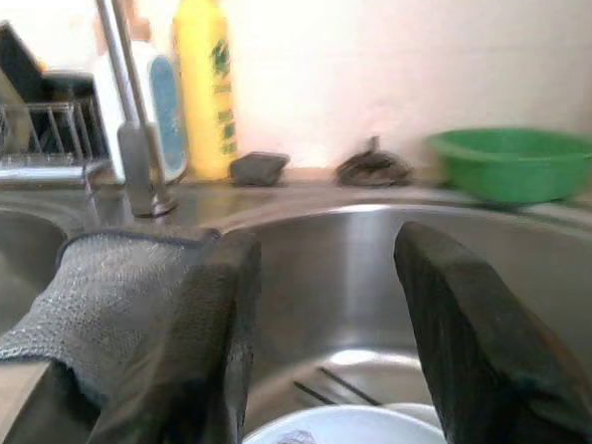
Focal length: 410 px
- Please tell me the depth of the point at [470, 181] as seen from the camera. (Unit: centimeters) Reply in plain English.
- Relative to the camera, the point at [470, 181] sits at a depth of 33.7 centimeters.
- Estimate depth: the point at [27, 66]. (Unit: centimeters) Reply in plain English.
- The depth of the point at [27, 66] is 36.4 centimeters.
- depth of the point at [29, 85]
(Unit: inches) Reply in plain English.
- From where the picture was taken, the point at [29, 85] is about 14.3 inches away.
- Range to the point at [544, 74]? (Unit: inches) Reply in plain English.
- The z-distance from the camera to the point at [544, 74] is 15.5 inches.
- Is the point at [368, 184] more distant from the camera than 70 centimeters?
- no
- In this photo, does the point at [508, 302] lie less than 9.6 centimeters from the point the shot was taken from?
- yes
